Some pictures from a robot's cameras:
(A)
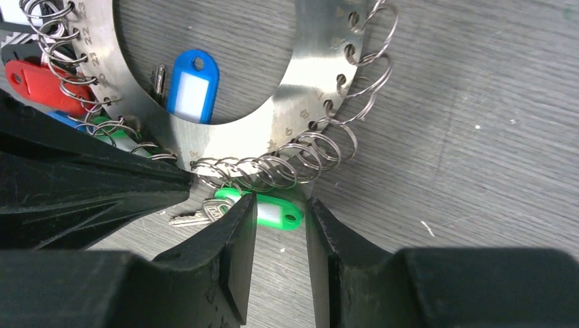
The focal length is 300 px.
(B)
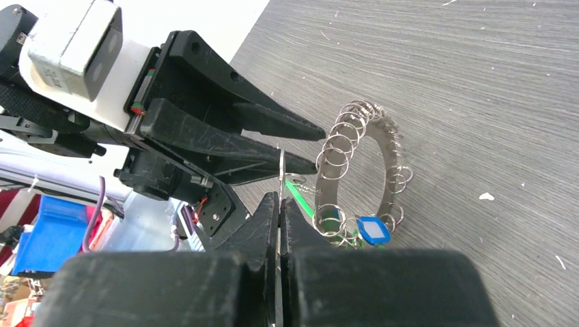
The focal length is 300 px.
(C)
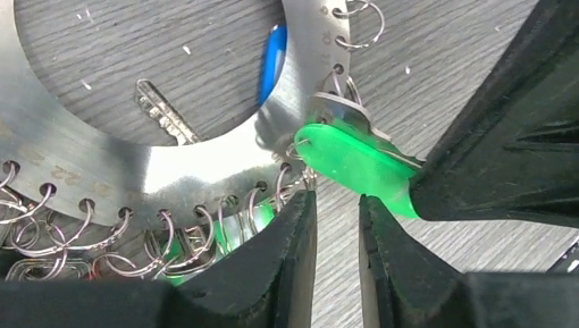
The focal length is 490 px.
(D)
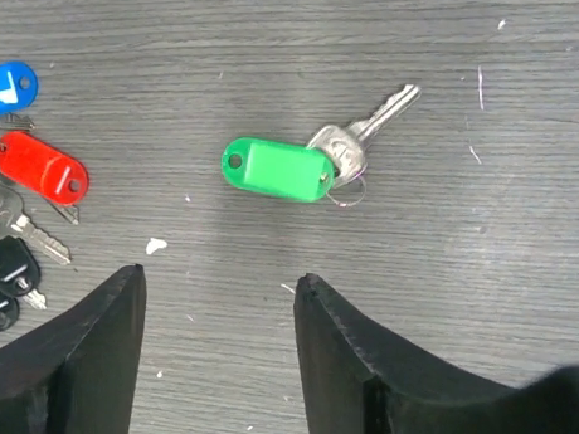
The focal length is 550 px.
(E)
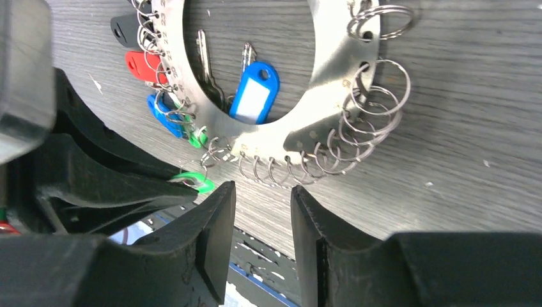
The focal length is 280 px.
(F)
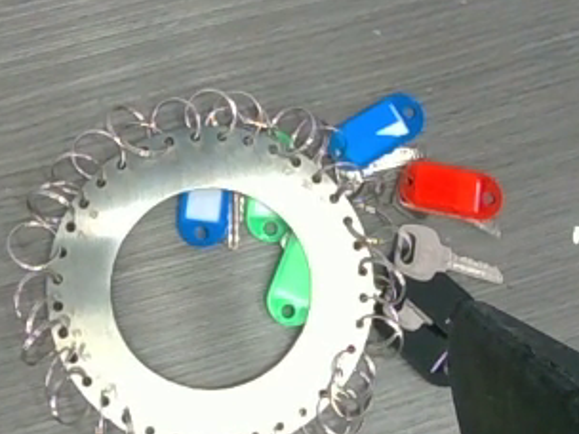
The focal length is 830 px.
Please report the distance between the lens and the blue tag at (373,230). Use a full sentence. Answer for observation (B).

Measured from the camera, the blue tag at (373,230) is 21.3cm away.

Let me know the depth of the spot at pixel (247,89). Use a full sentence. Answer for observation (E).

The depth of the spot at pixel (247,89) is 15.6cm.

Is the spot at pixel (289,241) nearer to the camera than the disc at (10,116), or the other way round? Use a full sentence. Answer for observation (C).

Comparing the disc at (10,116) and the spot at pixel (289,241), the smaller distance from the camera belongs to the spot at pixel (289,241).

